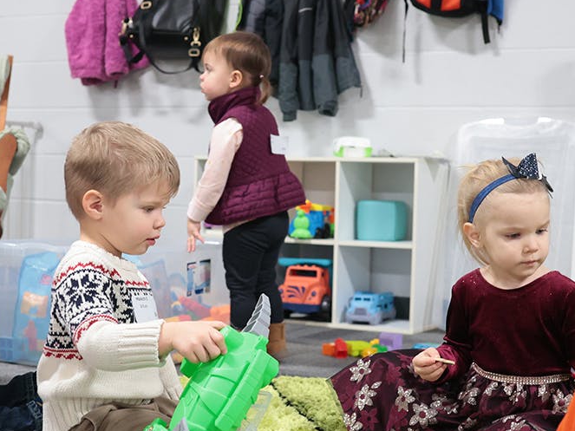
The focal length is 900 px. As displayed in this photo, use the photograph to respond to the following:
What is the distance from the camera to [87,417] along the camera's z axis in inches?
68.2

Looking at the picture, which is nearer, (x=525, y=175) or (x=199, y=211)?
(x=525, y=175)

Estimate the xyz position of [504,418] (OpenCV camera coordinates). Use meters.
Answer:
(0.43, 0.40, 1.79)

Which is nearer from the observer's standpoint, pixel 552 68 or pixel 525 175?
pixel 525 175

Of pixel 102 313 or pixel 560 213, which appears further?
pixel 560 213

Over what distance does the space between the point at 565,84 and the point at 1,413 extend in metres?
2.75

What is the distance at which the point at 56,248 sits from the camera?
2878 millimetres

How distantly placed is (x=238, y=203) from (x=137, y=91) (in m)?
1.96

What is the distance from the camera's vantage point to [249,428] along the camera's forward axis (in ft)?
5.12

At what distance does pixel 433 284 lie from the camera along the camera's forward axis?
3928mm

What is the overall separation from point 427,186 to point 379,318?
23.8 inches

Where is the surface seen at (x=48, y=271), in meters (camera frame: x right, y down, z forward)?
(-0.75, 0.18, 2.84)

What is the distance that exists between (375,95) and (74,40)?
63.0 inches

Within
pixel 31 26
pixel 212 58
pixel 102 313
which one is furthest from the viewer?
pixel 31 26

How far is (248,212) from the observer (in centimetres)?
290

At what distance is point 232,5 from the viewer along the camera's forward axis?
4422mm

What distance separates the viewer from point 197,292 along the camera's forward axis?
10.6 feet

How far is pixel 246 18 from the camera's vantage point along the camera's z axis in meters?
4.21

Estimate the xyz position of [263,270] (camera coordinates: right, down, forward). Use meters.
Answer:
(-0.08, 0.19, 3.06)

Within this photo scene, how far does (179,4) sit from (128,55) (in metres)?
0.40

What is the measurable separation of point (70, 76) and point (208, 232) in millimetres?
1383

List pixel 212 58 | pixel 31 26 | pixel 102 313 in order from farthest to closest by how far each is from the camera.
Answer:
1. pixel 31 26
2. pixel 212 58
3. pixel 102 313

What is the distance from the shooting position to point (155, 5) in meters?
4.35
